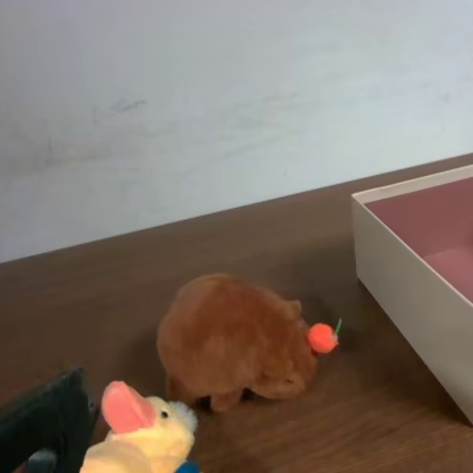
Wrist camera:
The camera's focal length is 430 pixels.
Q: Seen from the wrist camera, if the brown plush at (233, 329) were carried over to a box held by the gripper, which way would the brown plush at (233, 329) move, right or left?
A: right
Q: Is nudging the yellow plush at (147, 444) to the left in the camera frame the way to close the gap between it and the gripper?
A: no
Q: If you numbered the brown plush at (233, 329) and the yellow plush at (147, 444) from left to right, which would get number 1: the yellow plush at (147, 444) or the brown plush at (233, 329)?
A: the yellow plush
